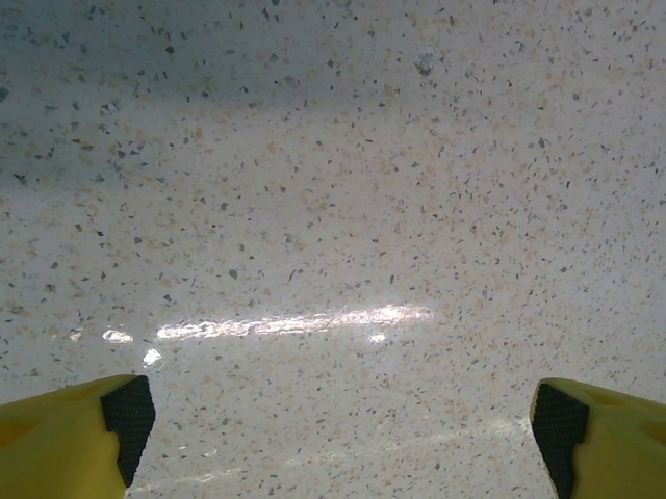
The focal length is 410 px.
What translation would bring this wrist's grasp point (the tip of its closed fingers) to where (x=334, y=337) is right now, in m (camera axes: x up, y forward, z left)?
(-0.008, 0.099, 0.001)

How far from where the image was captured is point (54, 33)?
12.7cm

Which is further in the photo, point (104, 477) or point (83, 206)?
point (83, 206)

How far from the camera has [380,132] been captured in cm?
16.7

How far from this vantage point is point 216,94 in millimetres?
146

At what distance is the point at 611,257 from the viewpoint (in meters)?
0.229

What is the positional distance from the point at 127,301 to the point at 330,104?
0.112 m

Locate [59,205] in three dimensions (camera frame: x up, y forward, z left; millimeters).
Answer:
(16, 142, 97)

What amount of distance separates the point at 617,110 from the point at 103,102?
0.229 metres

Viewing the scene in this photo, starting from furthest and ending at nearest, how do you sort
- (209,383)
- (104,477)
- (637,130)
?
(637,130)
(209,383)
(104,477)

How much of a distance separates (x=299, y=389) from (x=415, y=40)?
0.535 feet

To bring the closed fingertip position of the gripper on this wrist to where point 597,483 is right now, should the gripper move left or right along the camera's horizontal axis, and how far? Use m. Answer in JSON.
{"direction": "right", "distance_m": 0.046}

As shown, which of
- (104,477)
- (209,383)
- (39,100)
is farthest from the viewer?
(209,383)

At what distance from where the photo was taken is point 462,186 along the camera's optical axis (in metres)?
0.187

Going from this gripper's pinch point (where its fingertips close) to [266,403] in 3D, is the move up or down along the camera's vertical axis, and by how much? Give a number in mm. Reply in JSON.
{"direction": "down", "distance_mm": 40}

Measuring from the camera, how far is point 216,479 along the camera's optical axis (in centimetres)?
19.9

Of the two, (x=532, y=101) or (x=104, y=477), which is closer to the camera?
(x=104, y=477)

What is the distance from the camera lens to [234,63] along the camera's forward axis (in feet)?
0.473

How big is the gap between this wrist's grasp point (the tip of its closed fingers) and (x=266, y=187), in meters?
0.094

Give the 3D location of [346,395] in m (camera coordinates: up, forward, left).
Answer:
(-0.074, 0.205, -0.007)

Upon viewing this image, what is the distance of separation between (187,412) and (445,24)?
0.199m

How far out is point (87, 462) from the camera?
0.237 ft

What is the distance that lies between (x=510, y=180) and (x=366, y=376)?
0.120 meters

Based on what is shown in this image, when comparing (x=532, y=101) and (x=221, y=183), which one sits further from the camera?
(x=532, y=101)

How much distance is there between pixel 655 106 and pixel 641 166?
1.20 inches

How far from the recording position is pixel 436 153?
178 mm

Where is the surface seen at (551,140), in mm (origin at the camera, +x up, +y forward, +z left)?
(52, 193, -105)
